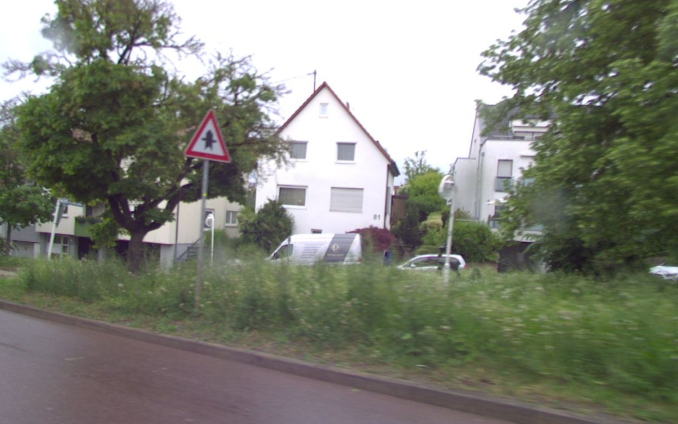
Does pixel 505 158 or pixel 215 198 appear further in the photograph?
pixel 505 158

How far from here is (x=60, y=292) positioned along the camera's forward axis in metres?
11.0

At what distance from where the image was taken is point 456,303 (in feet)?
20.5

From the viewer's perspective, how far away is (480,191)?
42866 millimetres

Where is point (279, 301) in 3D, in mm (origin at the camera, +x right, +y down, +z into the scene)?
(-815, 1185, 7300)

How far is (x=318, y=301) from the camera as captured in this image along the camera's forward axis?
7056 millimetres

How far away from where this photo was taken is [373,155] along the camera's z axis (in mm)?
33281

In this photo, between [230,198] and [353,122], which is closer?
[230,198]

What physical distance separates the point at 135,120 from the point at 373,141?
23.8 metres

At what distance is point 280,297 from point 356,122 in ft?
88.9

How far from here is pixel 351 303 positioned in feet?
22.1

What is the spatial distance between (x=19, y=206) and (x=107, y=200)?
1975 centimetres

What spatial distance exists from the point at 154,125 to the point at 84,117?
9.60 feet

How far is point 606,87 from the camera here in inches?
508

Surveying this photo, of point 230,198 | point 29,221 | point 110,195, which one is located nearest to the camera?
point 110,195

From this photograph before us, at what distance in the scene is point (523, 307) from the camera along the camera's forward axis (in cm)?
608

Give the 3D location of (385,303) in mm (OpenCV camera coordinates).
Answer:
(528, 1045, 6398)

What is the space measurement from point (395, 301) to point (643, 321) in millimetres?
2430

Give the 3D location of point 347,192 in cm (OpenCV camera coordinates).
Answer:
(47, -112, 3354)

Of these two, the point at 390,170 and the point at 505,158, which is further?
the point at 505,158

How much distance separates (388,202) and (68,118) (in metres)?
25.9

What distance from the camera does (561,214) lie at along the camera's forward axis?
1439 centimetres

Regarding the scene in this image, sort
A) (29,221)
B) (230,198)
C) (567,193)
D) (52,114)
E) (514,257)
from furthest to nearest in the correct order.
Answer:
1. (514,257)
2. (29,221)
3. (567,193)
4. (230,198)
5. (52,114)
